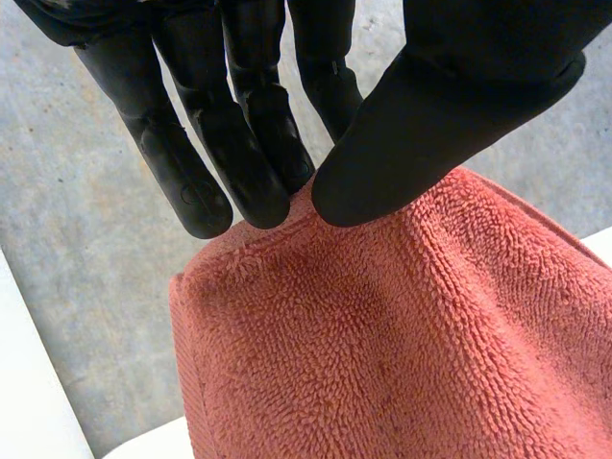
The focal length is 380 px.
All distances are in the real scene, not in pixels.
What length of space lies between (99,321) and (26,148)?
1.038 ft

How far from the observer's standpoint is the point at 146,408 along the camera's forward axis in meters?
0.68

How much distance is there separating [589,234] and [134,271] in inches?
37.55

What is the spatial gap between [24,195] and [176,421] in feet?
1.55

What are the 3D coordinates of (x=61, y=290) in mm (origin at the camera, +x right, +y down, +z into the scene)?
(-421, 105, 644)

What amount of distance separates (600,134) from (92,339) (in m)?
1.12

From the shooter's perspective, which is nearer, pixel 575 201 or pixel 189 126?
pixel 189 126

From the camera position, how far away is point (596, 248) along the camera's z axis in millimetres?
778

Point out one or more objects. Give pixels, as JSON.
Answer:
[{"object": "cloth", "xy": [382, 335]}]

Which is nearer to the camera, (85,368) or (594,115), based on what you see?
(85,368)

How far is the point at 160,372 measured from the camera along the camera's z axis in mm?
677

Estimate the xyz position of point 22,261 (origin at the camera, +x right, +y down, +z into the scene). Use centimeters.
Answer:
(-47.8, 5.4, 63.1)

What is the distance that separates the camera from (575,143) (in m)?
0.82

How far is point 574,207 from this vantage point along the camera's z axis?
32.49 inches

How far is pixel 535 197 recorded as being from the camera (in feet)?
2.65

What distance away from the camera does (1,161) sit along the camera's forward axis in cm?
62.1

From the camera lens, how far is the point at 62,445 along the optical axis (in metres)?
0.58
